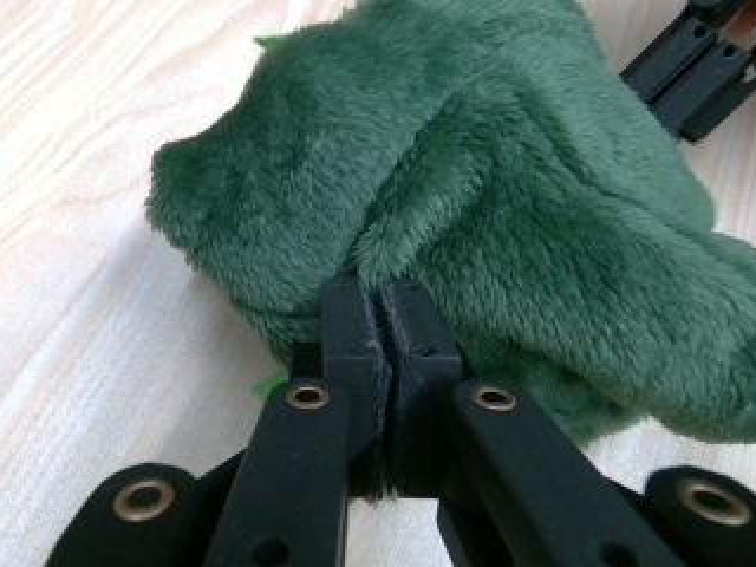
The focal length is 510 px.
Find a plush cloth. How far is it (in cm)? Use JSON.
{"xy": [435, 152], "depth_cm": 11.1}
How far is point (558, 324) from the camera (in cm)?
8.5
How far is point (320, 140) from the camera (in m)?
0.11
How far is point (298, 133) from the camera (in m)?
0.11
